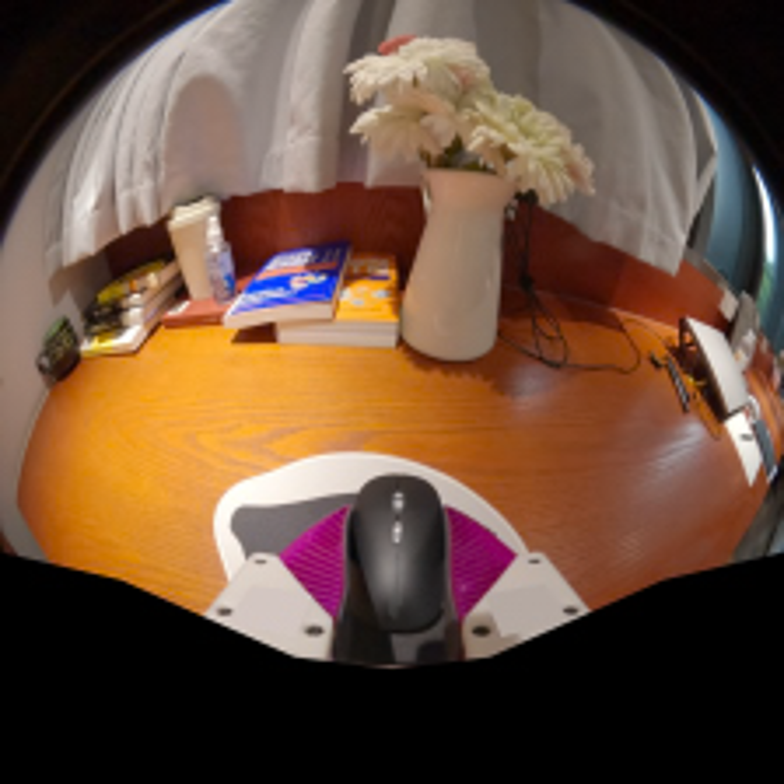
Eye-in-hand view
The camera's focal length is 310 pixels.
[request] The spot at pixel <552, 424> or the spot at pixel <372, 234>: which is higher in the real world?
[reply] The spot at pixel <372, 234>.
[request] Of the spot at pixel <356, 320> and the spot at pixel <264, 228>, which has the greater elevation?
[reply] The spot at pixel <264, 228>.
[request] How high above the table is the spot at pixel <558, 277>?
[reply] 1.6in.
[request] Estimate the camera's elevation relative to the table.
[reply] 9.0in.
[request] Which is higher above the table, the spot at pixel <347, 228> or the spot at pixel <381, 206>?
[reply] The spot at pixel <381, 206>.
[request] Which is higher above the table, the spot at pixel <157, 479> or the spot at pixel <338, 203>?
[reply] The spot at pixel <338, 203>.
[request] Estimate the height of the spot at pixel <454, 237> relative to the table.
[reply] 5.6in.
